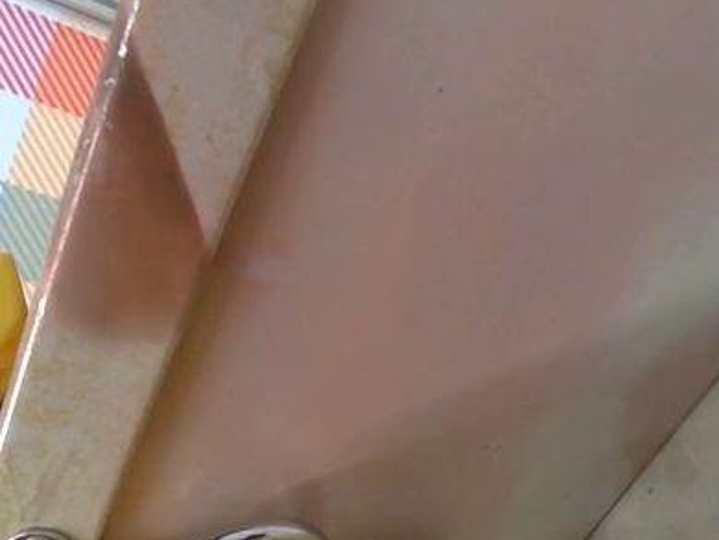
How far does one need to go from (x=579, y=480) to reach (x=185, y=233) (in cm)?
6.6

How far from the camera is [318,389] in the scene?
3.34 inches

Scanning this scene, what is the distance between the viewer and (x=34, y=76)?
28.51 inches

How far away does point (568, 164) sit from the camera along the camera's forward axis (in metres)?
0.079

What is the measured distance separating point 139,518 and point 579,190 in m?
0.065

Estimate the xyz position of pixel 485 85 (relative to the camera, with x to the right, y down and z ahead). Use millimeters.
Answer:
(12, -18, 73)

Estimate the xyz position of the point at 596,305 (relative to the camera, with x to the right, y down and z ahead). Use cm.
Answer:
(2.9, 0.4, 8.8)

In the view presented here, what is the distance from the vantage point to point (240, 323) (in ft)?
0.258

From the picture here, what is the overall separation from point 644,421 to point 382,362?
0.041m

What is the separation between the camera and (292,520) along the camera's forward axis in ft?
0.303

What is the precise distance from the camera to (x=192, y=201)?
0.236 feet

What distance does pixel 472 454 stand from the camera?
9.5 centimetres

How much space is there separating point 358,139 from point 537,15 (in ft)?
0.068

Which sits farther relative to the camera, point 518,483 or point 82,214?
point 518,483

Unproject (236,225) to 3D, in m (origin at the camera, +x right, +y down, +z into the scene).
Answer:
(-0.012, -0.004, 0.074)

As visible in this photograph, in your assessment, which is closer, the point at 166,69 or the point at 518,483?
the point at 166,69

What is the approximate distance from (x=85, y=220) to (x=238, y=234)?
0.015 metres

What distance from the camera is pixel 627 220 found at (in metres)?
0.083

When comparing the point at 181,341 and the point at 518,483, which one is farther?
the point at 518,483

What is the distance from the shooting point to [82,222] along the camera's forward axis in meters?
0.071
